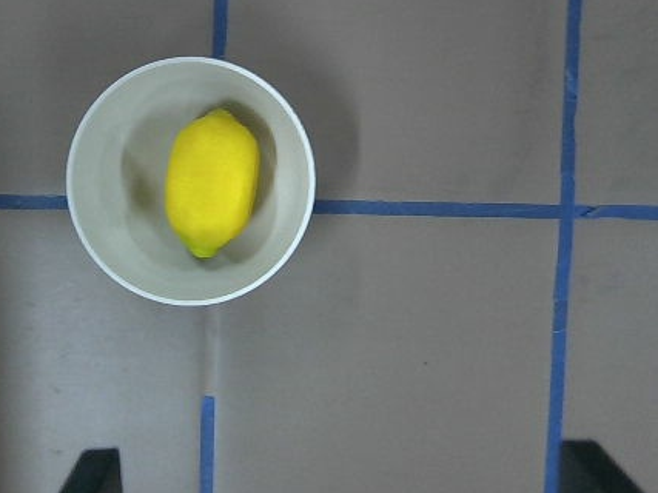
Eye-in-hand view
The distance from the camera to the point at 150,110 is 457 mm.
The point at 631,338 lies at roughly 520 mm from the camera.
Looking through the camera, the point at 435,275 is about 509 mm away.
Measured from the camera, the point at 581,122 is 500 mm away.
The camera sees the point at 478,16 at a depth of 488 mm.
